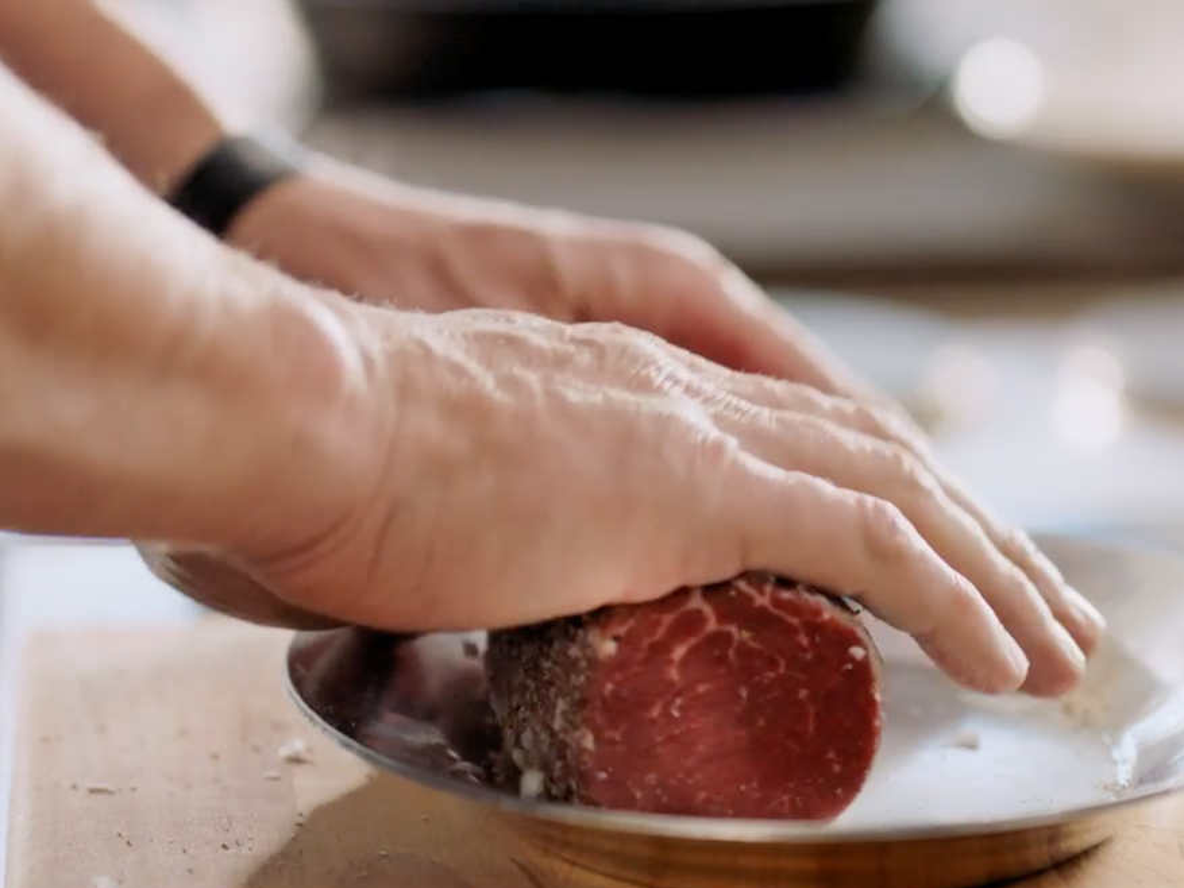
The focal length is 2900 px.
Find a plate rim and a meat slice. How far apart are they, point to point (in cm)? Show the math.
Plate rim: at (866, 833), depth ≈ 57.7 cm
Meat slice: at (695, 705), depth ≈ 62.0 cm
Difference in the image plane ≈ 4.2 cm
Depth difference = 62.0 - 57.7 = 4.3 cm
Total distance = √(difference in the image plane² + depth difference²) = √(4.2² + 4.3²) = 6.0 cm
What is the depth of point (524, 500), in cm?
60.0
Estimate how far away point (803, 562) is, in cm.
62.6
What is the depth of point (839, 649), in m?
0.63
